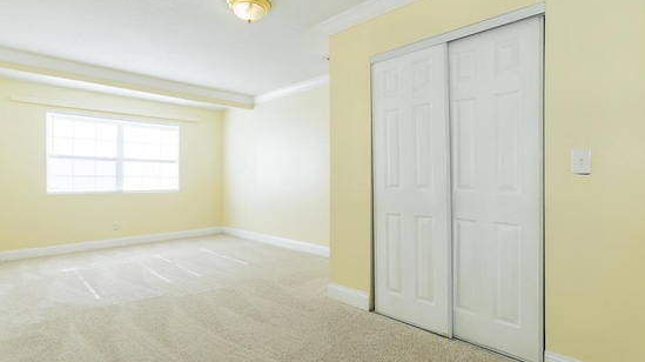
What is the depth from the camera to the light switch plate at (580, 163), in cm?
184.7
